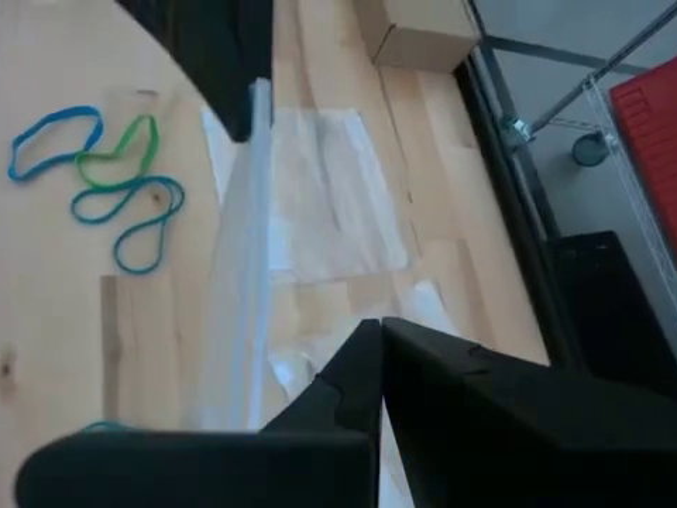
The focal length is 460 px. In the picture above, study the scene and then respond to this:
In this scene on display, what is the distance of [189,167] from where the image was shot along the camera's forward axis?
0.354m

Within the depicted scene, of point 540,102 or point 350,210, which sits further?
point 540,102

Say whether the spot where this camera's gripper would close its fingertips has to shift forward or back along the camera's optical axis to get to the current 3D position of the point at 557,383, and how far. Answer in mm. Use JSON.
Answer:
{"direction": "back", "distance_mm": 49}

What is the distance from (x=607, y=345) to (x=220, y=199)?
23.07 inches

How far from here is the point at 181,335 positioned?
1.000 feet

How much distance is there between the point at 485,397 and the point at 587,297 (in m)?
0.709

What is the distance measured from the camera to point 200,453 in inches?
1.39

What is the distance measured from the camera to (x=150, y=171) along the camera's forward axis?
341mm

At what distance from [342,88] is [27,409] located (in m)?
0.361

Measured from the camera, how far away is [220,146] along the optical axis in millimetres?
370

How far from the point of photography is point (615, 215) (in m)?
1.685

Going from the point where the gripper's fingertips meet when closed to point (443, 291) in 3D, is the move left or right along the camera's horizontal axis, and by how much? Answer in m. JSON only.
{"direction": "right", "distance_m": 0.081}

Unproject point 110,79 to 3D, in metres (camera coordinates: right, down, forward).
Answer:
(-0.180, -0.137, 0.358)

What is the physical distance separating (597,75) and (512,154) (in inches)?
40.74

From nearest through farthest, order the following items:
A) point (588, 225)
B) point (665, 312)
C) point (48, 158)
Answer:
point (48, 158) < point (665, 312) < point (588, 225)

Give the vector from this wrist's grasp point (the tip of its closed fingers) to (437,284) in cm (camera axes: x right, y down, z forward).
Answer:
(7.6, 0.7, 28.8)

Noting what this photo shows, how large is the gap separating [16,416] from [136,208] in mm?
149

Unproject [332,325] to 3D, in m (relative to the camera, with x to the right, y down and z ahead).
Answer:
(-0.005, 0.054, 0.347)

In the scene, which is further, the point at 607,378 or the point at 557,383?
the point at 607,378

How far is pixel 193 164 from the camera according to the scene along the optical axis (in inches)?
14.00

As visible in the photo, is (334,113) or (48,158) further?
(334,113)

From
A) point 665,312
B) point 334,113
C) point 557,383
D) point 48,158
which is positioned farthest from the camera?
point 665,312

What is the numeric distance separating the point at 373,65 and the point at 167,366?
353 mm

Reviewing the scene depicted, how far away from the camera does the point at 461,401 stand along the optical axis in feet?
0.213

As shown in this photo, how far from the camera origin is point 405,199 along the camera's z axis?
1.377 ft

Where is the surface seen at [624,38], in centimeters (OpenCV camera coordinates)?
(145.8, -109.9, 232.1)

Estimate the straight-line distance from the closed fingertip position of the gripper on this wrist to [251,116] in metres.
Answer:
0.064
